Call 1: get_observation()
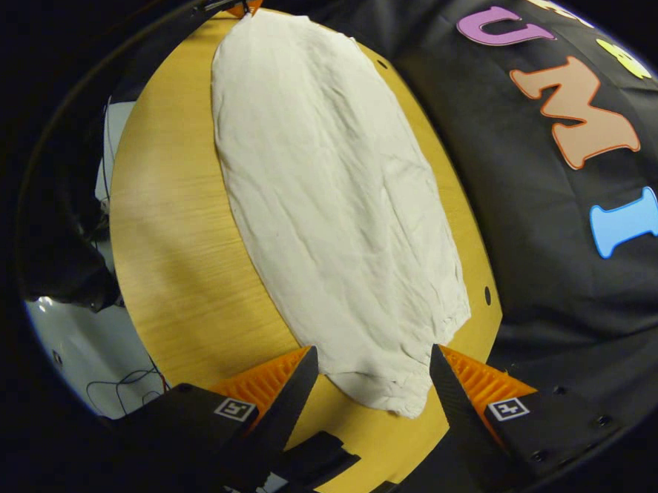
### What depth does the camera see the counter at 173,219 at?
roughly 13.3 cm

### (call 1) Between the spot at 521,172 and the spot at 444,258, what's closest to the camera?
the spot at 444,258

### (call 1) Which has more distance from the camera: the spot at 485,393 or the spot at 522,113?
the spot at 522,113

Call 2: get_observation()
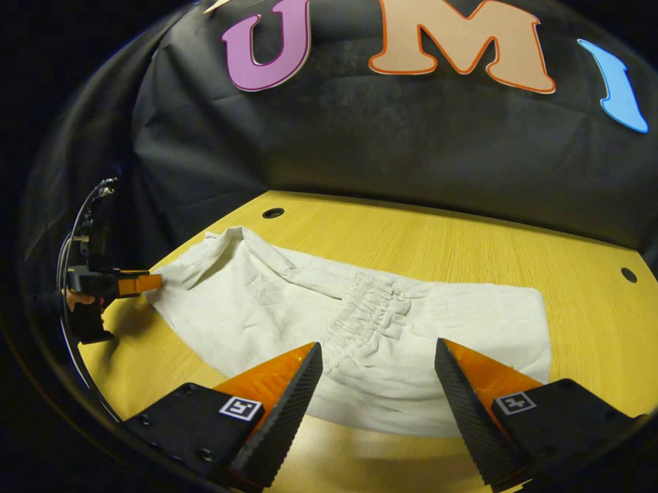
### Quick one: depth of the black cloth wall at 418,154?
roughly 41.9 cm

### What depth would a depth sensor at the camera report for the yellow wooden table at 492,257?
roughly 34.7 cm

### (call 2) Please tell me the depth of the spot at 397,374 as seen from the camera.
roughly 17.8 cm

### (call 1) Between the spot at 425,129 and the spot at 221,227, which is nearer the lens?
the spot at 221,227

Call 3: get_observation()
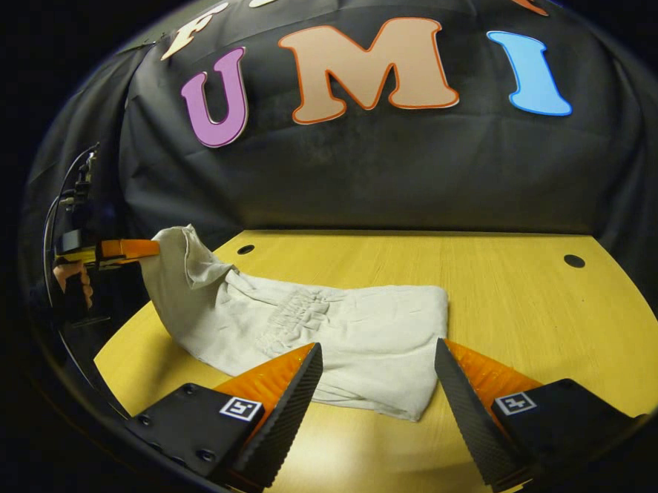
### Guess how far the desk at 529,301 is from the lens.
roughly 27.6 cm

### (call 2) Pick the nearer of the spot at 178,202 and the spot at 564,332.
the spot at 564,332

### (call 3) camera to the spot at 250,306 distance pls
roughly 43.2 cm

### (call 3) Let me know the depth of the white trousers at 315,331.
roughly 32.3 cm

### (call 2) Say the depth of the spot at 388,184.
roughly 50.5 cm

